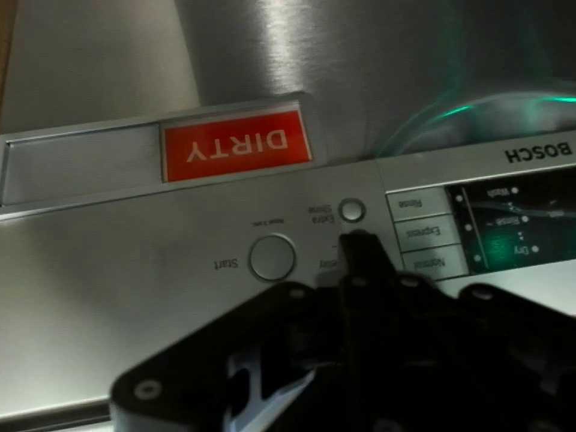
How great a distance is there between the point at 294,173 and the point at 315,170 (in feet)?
0.036

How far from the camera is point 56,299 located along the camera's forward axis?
0.642 feet

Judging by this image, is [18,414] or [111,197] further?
[111,197]

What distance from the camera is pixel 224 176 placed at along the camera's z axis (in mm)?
223

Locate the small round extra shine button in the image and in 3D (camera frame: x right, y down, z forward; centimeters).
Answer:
(353, 210), at (3.1, -0.2, 21.1)

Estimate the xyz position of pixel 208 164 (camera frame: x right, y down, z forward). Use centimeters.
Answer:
(-4.2, -2.7, 23.0)

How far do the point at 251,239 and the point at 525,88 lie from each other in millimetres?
186

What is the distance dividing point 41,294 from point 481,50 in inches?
11.03

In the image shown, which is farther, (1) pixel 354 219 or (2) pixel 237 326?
(1) pixel 354 219

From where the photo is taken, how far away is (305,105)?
248 mm

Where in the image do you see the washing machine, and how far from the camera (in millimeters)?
(100, 66), 267 millimeters

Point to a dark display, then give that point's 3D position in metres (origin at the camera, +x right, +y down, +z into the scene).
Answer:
(569, 210), at (0.135, -0.002, 0.216)

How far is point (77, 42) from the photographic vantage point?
0.277 meters

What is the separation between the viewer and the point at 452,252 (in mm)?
206

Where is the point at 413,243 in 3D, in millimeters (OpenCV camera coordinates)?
(58, 13, 206)

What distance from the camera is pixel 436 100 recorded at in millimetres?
256

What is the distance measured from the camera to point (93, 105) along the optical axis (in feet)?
0.831

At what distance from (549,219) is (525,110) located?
0.241ft

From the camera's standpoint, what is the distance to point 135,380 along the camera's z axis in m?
0.086

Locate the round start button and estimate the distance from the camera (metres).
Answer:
(272,257), 0.203 metres

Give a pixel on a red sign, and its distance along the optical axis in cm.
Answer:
(237, 146), 23.5 cm
